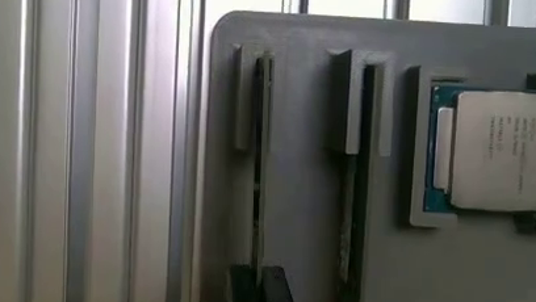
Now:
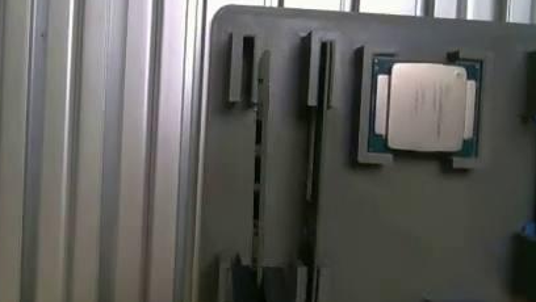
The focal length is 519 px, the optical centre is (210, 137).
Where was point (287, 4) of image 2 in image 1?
[312, 7]
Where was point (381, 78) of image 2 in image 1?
[443, 111]
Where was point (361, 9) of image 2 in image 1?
[413, 15]
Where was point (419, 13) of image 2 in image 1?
[488, 19]
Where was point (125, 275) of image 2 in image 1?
out of view
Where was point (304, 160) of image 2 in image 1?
[335, 220]
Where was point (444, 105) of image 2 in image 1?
[528, 149]
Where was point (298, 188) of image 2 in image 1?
[328, 256]
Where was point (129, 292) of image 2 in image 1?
out of view
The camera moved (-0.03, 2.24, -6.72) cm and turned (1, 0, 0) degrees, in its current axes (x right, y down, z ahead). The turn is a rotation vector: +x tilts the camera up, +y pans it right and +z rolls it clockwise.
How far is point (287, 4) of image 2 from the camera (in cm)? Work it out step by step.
Same point in image 1: (312, 7)
Lens distortion: small
Corrected for the turn = (312, 7) rotated by (-1, 0, 0) degrees = (312, 17)
Shift in x = 312 − 287 = 25 px
Pixels from centre = 312 − 210 = 102 px
Depth = (focal length × move right − pixels from centre × move ahead) / shift = (519 × (-0.03) − 102 × (-6.72)) / 25 = (-15.57 − (-685.44)) / 25 = 669.87 / 25 = 26.8 cm
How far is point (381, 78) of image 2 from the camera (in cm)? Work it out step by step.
Same point in image 1: (443, 111)
Lens distortion: small
Corrected for the turn = (443, 111) rotated by (-1, 0, 0) degrees = (443, 120)
Shift in x = 443 − 381 = 62 px
Pixels from centre = 443 − 210 = 233 px
Depth = (focal length × move right − pixels from centre × move ahead) / shift = (519 × (-0.03) − 233 × (-6.72)) / 62 = (-15.57 − (-1565.76)) / 62 = 1550.19 / 62 = 25.0 cm
